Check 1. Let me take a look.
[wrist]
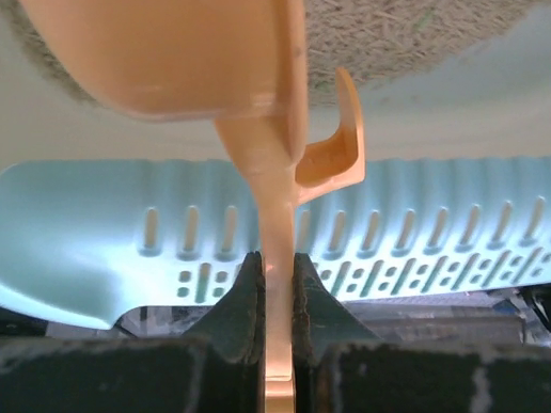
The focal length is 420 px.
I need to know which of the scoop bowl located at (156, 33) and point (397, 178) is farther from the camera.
That would be point (397, 178).

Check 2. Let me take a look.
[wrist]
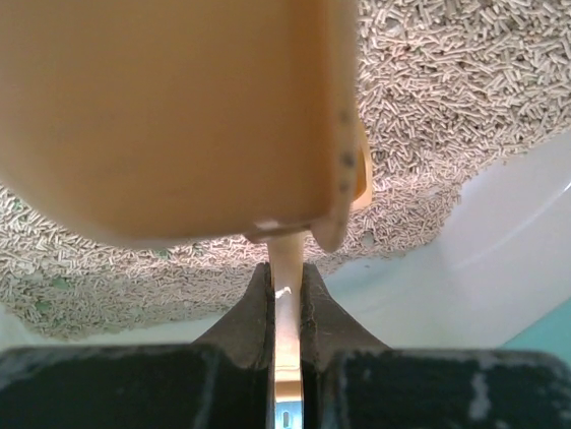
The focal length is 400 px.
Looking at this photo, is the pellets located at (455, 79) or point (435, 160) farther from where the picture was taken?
Probably point (435, 160).

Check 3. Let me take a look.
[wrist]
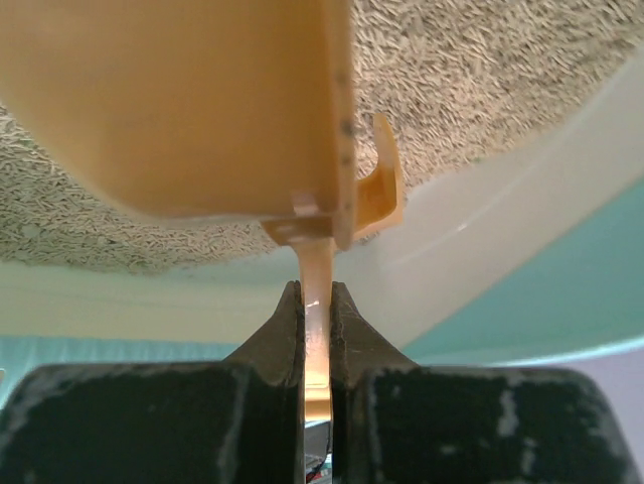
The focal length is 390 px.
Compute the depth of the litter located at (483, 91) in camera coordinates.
The camera is 19.5 cm from the litter located at (483, 91).

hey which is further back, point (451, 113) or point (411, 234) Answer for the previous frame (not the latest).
That's point (411, 234).

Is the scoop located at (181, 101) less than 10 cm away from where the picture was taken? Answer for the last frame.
yes

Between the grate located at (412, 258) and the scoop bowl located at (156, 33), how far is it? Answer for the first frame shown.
Best guess: 13.9 cm.

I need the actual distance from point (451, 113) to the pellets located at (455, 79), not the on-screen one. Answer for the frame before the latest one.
roughly 1.9 cm

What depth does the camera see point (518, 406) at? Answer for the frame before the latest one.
About 3.1 cm.

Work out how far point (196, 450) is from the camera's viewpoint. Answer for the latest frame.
Depth: 3.0 cm.

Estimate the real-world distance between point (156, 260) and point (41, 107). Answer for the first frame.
Somewhere around 11.7 cm.

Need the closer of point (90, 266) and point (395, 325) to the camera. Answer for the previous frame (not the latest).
Point (90, 266) is closer to the camera.

